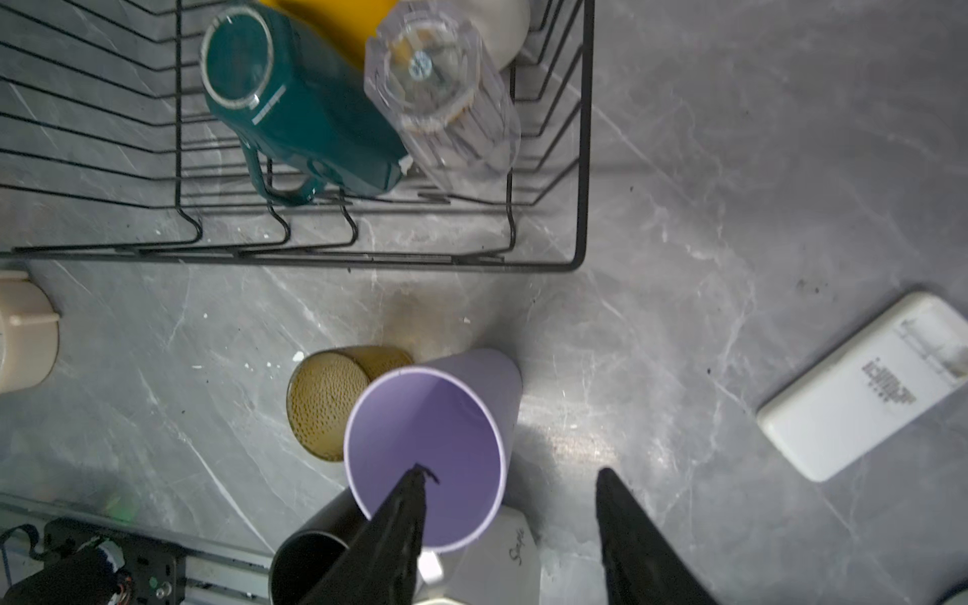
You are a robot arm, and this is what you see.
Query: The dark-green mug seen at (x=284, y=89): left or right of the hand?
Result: left
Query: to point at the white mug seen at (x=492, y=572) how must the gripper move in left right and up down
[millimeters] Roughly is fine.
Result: left by 8, down by 150
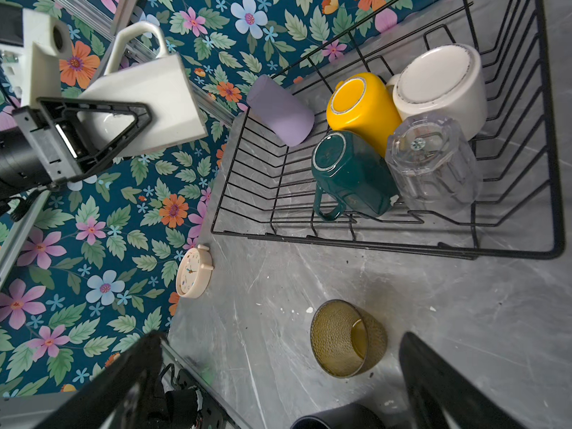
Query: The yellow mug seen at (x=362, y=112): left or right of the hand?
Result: right
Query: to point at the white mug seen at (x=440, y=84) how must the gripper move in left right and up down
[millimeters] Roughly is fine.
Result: right by 173, up by 82
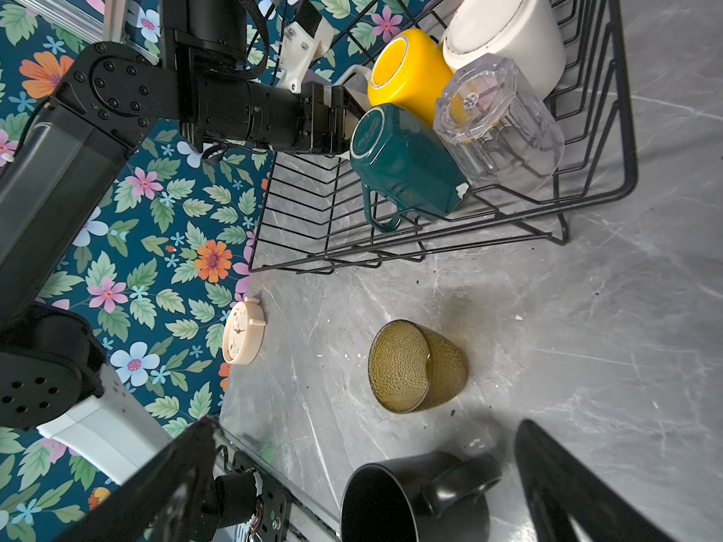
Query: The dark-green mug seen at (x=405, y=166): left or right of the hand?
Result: right
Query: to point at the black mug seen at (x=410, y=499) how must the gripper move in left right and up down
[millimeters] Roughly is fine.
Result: right by 36, down by 145
